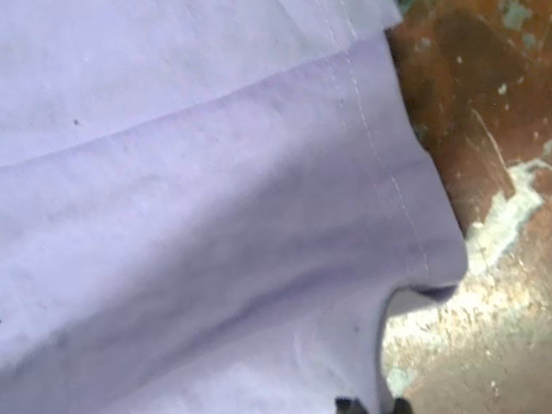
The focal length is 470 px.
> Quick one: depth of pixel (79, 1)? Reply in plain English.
The distance between the lens and pixel (79, 1) is 0.166 metres.
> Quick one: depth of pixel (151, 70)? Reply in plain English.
The distance between the lens and pixel (151, 70) is 0.160 metres.
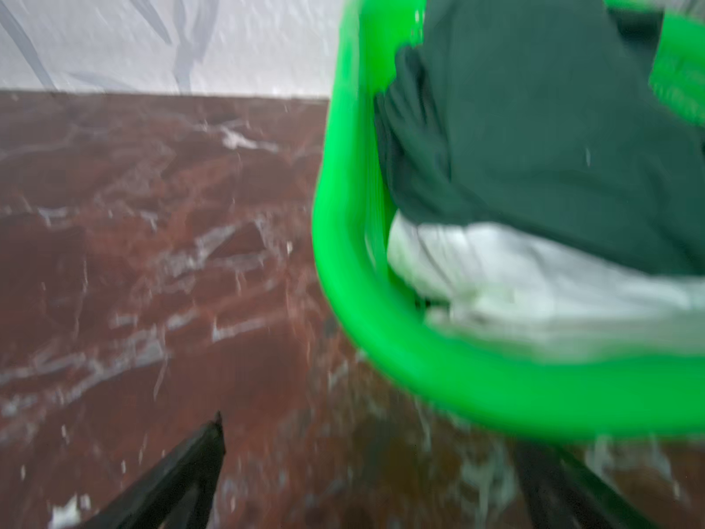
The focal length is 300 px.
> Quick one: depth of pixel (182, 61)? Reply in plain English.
The distance between the lens and pixel (182, 61) is 0.412 metres.
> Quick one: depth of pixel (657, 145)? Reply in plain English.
The distance between the lens and pixel (657, 145) is 0.135 metres.
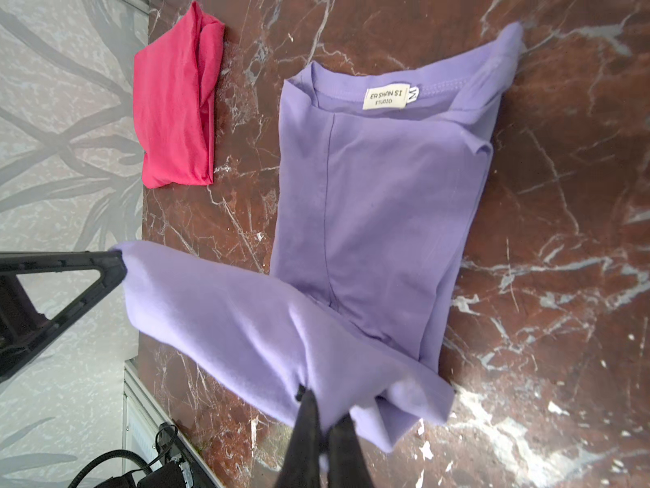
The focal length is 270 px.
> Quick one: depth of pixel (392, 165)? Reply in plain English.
The distance between the lens and pixel (392, 165) is 0.214 metres.
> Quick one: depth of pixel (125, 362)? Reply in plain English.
The distance between the lens and pixel (125, 362) is 0.638 metres.
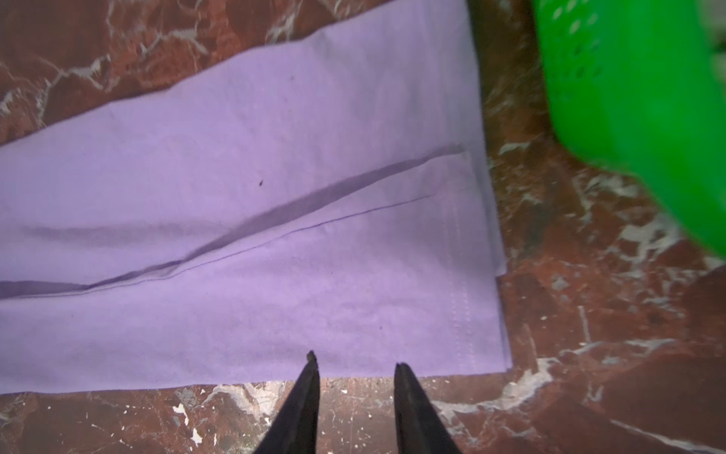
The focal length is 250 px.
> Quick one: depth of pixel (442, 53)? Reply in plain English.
The distance between the lens and pixel (442, 53) is 0.139 metres.
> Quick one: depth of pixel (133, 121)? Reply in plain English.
The distance between the lens and pixel (133, 121) is 0.179 metres.
